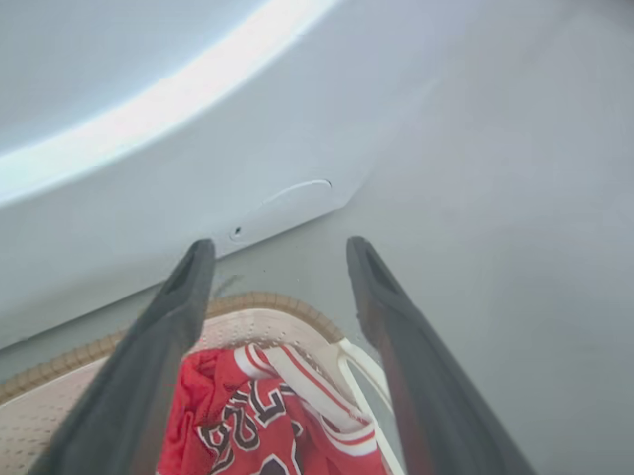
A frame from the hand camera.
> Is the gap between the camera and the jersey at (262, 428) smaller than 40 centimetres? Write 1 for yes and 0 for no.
1
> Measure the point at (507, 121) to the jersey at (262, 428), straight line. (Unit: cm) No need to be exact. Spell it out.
sixty-six centimetres
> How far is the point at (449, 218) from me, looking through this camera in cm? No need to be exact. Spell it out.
fifty-two centimetres
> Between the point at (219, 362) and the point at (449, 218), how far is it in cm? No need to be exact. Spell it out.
thirty-eight centimetres
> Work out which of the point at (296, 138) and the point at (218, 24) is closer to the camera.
the point at (218, 24)
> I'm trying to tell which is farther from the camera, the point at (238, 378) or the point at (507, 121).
the point at (507, 121)
